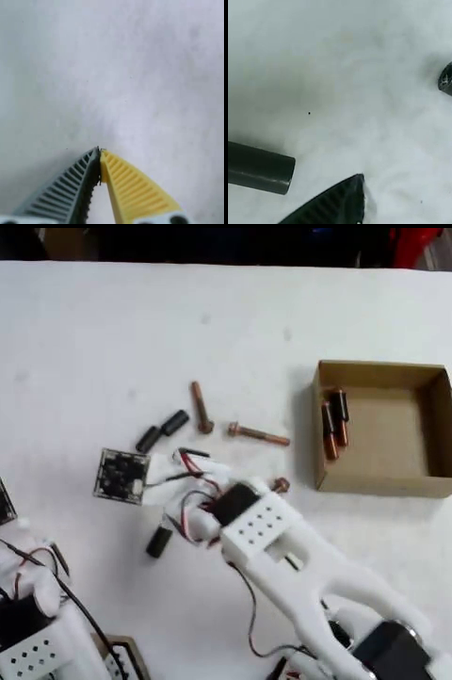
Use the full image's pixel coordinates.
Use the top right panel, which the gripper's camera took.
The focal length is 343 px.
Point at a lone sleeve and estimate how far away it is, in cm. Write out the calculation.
Position in the image: (251, 167)
Edges: (247, 186), (257, 148)
Size in the image = sqrt((257 - 247)^2 + (186 - 148)^2) = 39 px
Actual size ≈ 1.7 cm
Distance from the camera = focal length * actual size / size in the image = 343 * 1.7 / 39 = 15.0 cm
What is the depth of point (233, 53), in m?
0.156
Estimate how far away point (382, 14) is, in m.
0.181
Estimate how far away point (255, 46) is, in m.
0.160
